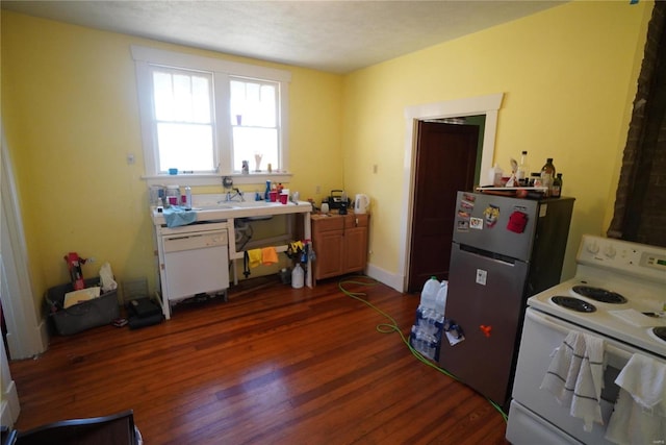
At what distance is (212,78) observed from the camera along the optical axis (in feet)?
11.3

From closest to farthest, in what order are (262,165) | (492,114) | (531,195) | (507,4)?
(531,195) < (507,4) < (492,114) < (262,165)

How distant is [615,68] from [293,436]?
9.78ft

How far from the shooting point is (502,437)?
1.83m

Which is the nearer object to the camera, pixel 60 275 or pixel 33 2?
pixel 33 2

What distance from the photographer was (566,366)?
4.77 ft

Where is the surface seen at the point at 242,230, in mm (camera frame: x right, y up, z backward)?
(-1059, -98, -3756)

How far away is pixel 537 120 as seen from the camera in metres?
2.43

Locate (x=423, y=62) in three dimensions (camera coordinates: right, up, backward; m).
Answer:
(0.91, 1.62, -3.23)

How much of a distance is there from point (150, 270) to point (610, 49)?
426 centimetres

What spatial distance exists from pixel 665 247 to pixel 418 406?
1716 millimetres

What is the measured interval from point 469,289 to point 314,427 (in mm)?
1302

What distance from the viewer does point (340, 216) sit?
3.86m

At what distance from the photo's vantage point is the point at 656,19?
1.84 meters

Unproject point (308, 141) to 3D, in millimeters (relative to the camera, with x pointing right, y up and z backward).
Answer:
(-320, 1062, -4176)

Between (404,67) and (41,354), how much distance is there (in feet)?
13.6

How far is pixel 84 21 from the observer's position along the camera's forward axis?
2.67 meters

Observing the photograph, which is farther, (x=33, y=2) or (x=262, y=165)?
(x=262, y=165)

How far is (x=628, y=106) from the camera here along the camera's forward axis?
198 cm

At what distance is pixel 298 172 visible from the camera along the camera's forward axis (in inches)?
163

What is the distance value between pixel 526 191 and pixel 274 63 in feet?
10.1

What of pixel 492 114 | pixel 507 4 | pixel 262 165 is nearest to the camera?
pixel 507 4
